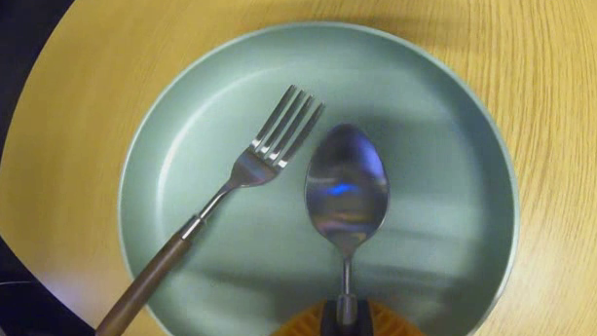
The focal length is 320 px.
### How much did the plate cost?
I can't tell the plate's price from a photo.

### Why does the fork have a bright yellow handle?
It doesn't; its handle is brown.

### Guess how far the round wooden table at x=577, y=73 is from the lens. Answer in a sentence.
In camera coordinates, the round wooden table at x=577, y=73 has a depth of 0.131 m.

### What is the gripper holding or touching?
A metal spoon

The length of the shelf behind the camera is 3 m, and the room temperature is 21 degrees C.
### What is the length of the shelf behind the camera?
The shelf behind the camera is 3 m long.

### Give me the depth of the round pale-green plate at x=421, y=112. Answer in a sentence.
From the lens, the round pale-green plate at x=421, y=112 is about 0.149 m away.

